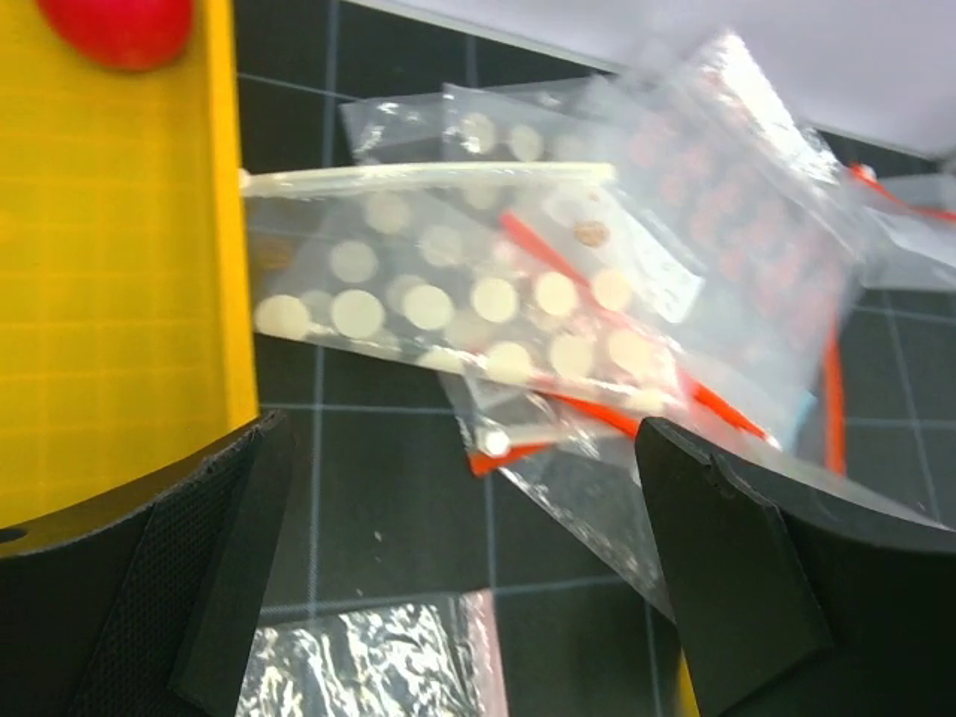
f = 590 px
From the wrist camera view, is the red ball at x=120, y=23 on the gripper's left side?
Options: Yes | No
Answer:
Yes
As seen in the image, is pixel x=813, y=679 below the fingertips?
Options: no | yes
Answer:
yes
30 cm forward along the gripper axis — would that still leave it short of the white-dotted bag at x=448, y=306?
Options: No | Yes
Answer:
No
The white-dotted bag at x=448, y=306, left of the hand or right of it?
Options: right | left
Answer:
left
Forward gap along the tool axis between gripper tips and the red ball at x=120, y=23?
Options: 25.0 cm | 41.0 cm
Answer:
25.0 cm
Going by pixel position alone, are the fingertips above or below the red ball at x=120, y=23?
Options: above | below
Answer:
below
